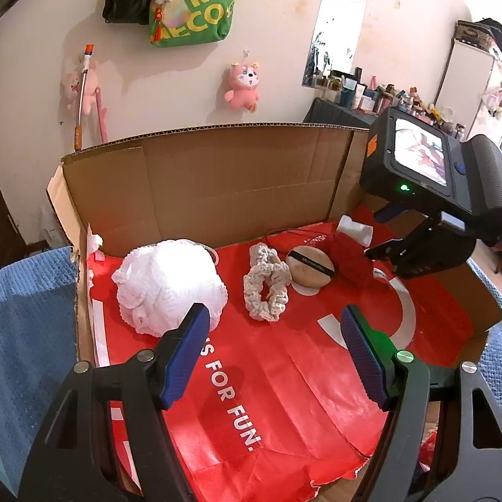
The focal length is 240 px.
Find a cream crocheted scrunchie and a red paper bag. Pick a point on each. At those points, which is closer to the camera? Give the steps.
Cream crocheted scrunchie: at (266, 286), depth: about 22.1 cm
Red paper bag: at (295, 386), depth: about 16.7 cm
Depths: 16.7 < 22.1
Answer: red paper bag
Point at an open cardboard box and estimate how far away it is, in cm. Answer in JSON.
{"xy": [237, 182], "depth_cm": 21.0}
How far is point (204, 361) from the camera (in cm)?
17.0
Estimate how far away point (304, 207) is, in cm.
27.9
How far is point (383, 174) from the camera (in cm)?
12.3
